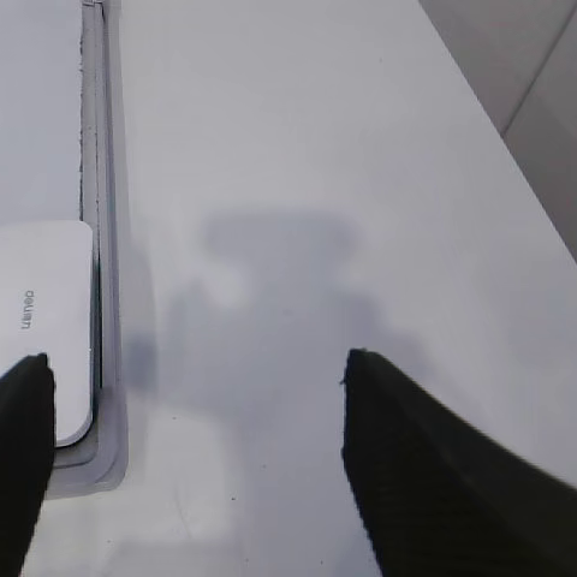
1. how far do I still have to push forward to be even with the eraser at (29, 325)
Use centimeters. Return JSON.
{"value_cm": 15.9}
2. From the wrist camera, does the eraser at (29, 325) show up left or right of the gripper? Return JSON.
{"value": "left"}
